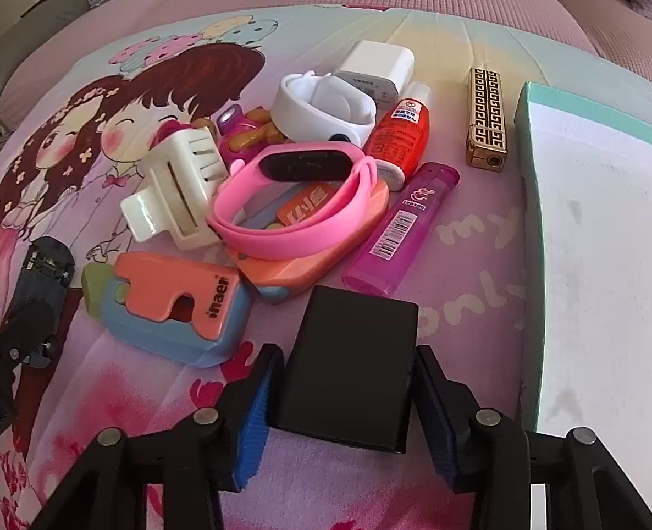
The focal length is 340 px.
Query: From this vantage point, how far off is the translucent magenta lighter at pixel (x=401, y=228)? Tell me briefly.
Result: Approximately 131 mm.
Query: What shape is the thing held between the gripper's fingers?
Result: It is a rectangular block with flat sides and straight edges.
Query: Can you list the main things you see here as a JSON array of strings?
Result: ["black box", "robot gripper", "pink wristband", "white wristband", "white hair clip", "white plug adapter", "red bottle with a white cap", "magenta lighter", "gold patterned lighter", "orange and blue maeri gadgets", "white board with green rim", "printed bedsheet"]
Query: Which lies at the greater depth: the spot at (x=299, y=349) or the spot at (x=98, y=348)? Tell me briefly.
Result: That would be the spot at (x=98, y=348).
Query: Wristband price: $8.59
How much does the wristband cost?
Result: $8.59
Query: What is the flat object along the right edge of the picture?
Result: A white board or tray with a pale green rim
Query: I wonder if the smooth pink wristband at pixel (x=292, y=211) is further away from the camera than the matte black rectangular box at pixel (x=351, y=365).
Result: yes
